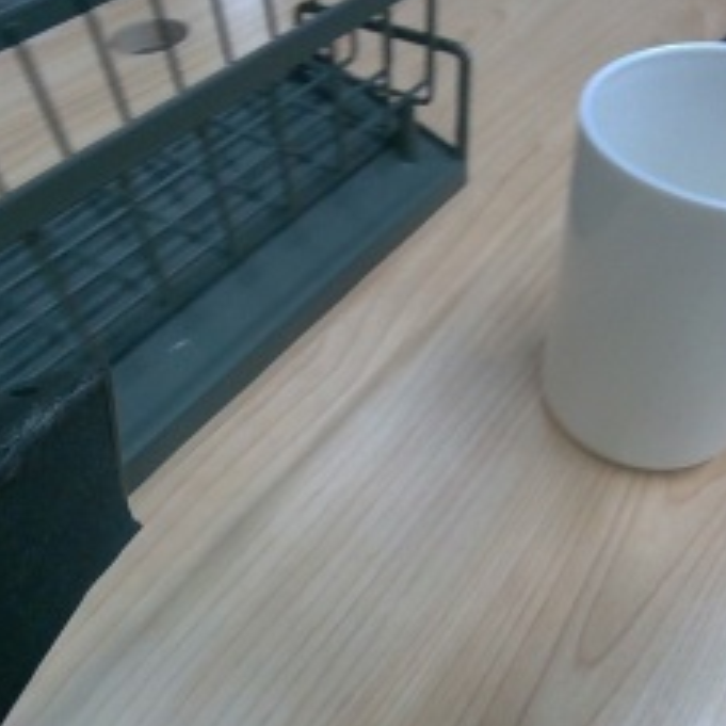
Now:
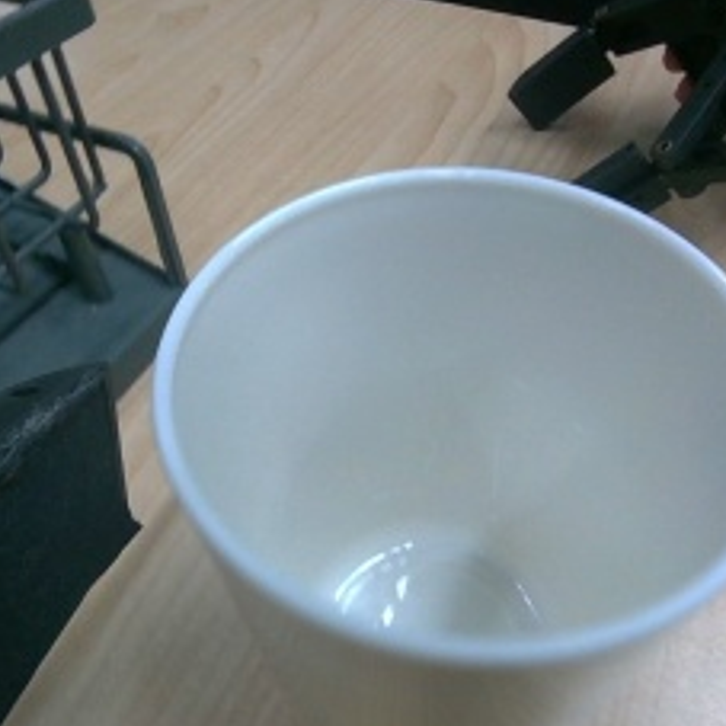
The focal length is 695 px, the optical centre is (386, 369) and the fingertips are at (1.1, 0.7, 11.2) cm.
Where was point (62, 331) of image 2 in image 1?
[385, 177]
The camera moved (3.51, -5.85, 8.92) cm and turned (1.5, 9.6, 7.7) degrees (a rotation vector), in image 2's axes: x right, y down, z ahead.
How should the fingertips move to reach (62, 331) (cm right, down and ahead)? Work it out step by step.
In image 1: (385, 177)
Lens distortion: small
Without the rotation = (385, 177) rotated by (-1.5, -9.6, -7.7) degrees = (243, 203)
Disparity in x = 243 − 62 = 181 px
Pixels from centre = 243 − 386 = -143 px
Depth = (focal length × move right − pixels from centre × move ahead) / disparity = (695 × 3.51 − (-143) × 8.92) / 181 = (2439.45 − (-1275.56)) / 181 = 3715.01 / 181 = 20.5 cm
Right of the camera = (x − centre x) × depth / focal length = (62 − 386) × 20.5 / 695 = -9.6 cm
Down from the camera = (y − centre y) × depth / focal length = (331 − 369) × 20.5 / 695 = -1.1 cm
Offset = (right, down, depth) − fingertips = (-9.6, -1.1, 20.5) − (1.1, 0.7, 11.2) = (-10.7, -1.8, 9.3) cm
Would closing now pinch that exact spot? no
